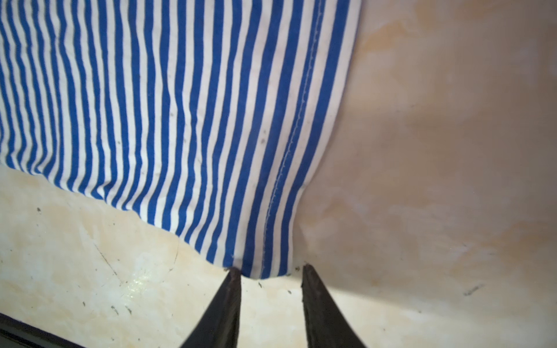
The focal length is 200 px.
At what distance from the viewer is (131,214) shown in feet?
0.414

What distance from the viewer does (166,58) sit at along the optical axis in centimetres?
9.7

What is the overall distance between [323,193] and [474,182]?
6.1 centimetres

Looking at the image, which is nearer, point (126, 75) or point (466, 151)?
point (466, 151)

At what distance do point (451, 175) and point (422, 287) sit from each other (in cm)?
5.3

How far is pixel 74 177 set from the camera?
0.127 meters

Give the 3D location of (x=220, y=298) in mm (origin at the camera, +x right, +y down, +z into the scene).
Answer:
(-19, 46, 73)

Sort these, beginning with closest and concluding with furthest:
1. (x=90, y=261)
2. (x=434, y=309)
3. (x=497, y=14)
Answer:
(x=497, y=14) → (x=434, y=309) → (x=90, y=261)

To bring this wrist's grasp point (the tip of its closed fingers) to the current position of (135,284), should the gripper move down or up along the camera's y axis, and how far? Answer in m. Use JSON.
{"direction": "down", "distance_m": 0.028}

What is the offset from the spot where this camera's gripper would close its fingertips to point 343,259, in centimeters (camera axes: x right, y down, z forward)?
(3.8, -0.5, 0.7)

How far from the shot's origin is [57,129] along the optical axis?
0.124m

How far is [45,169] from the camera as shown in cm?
13.2

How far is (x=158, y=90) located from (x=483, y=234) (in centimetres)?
16.6

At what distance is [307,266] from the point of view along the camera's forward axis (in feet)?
0.299

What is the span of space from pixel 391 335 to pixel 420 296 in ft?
0.090

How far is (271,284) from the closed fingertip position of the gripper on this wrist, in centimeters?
2.4

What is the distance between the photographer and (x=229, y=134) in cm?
9.7

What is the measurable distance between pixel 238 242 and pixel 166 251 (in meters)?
0.056

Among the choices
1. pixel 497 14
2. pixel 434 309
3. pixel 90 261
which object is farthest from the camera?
pixel 90 261

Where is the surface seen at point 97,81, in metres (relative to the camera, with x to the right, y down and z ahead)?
(-0.098, -0.045, 0.110)

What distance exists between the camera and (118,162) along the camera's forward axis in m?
0.119

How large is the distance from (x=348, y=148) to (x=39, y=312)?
0.290m

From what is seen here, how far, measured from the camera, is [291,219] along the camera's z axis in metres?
0.100

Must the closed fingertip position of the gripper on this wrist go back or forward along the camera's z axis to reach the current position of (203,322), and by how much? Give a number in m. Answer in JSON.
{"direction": "back", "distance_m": 0.031}

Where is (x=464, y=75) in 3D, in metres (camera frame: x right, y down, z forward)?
(0.075, -0.033, 0.075)

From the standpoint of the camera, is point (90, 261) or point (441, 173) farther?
point (90, 261)
